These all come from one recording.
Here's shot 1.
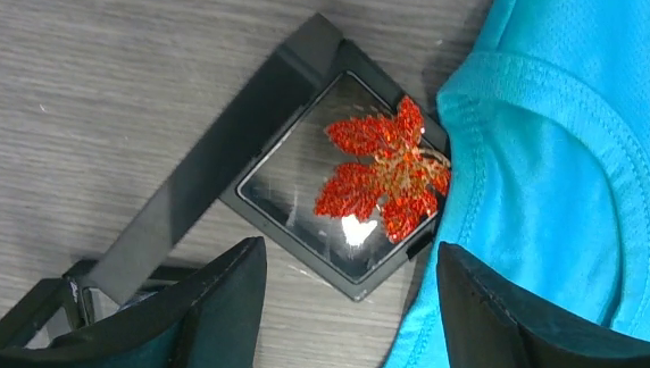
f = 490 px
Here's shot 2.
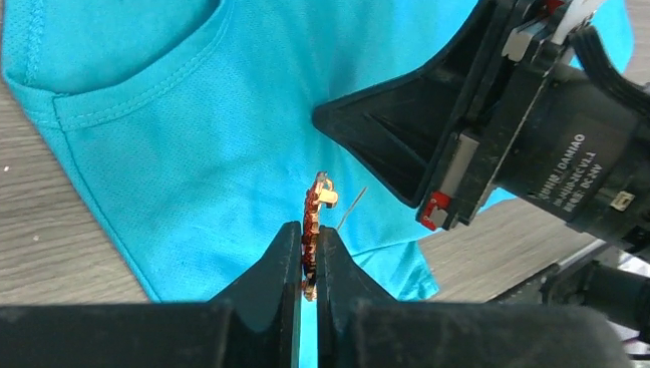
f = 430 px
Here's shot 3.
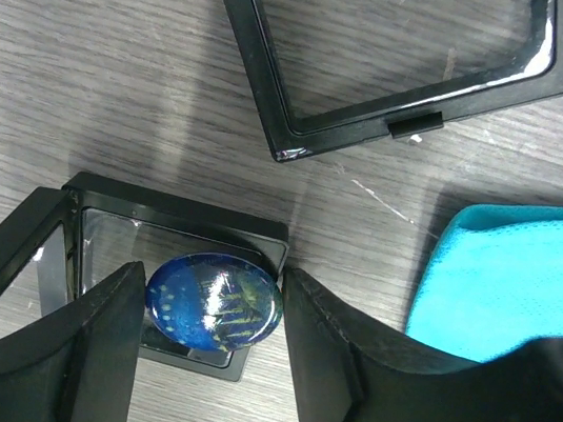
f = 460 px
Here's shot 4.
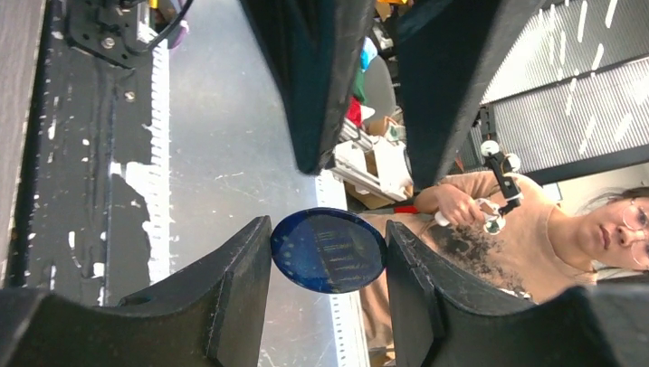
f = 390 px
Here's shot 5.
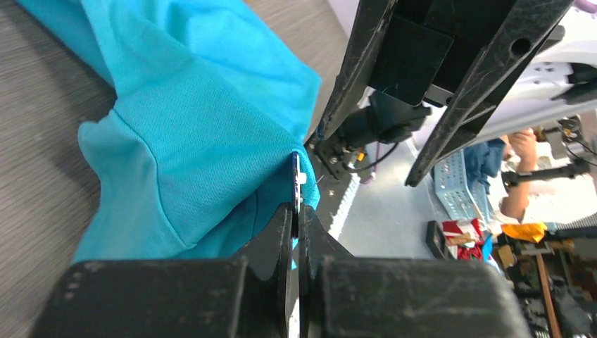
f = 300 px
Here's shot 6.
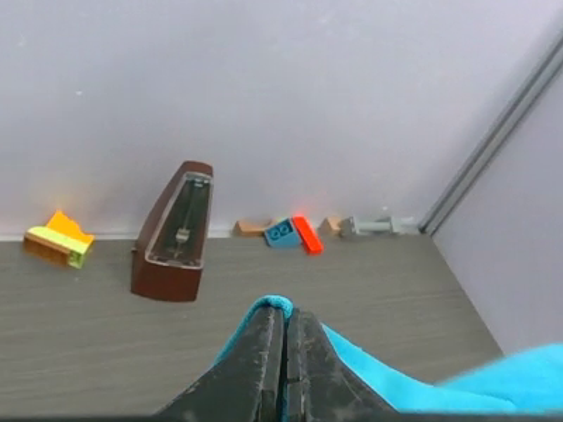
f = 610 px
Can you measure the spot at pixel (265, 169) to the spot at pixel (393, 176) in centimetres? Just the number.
25.6
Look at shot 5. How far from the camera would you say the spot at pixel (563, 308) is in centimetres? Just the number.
229.2
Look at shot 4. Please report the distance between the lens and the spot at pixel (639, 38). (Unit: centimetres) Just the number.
332.5
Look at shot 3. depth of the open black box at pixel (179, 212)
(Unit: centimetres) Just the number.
13.5
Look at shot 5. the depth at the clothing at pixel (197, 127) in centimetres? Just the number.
17.6
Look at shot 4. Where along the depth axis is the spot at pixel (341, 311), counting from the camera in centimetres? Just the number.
69.5
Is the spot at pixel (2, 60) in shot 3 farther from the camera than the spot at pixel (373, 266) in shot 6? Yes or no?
no
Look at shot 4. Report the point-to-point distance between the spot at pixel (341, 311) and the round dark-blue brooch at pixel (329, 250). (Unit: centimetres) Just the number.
59.4
